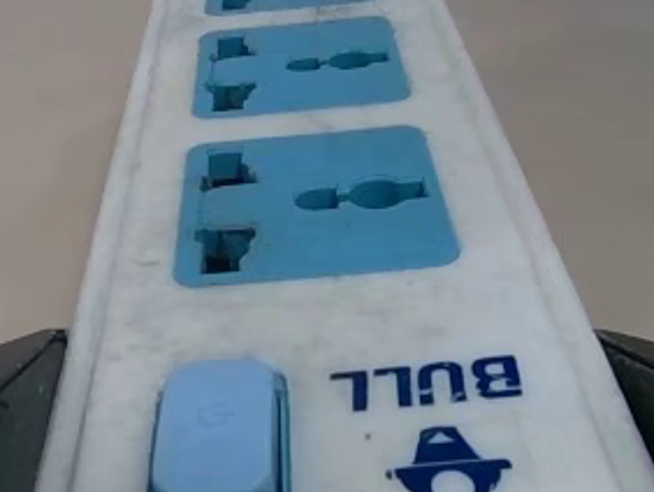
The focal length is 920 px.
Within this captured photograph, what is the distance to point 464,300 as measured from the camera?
3.74 inches

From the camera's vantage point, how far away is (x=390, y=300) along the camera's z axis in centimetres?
9.6

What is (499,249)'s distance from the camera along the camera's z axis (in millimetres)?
102

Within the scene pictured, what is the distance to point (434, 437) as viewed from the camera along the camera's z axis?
80 mm

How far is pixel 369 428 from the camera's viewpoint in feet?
0.266

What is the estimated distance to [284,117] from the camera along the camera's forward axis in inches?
5.26

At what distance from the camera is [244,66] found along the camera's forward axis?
149 millimetres

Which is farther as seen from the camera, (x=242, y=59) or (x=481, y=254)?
(x=242, y=59)

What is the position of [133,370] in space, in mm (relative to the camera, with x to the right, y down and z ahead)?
(-19, 12, 87)

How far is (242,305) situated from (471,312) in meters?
0.024

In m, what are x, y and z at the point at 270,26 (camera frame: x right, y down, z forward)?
(-0.010, -0.038, 0.160)

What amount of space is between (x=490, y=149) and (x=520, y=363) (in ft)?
0.140

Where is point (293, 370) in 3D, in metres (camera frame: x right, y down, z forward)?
(-0.003, 0.012, 0.087)

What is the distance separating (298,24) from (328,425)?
9.6cm

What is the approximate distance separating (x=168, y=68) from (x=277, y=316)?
0.234 feet

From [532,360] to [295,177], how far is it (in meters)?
0.044

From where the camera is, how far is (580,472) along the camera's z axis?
7.6 centimetres

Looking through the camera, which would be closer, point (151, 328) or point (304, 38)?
point (151, 328)

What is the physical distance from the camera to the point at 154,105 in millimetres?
140

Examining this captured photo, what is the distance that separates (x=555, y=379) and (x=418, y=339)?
0.044 ft
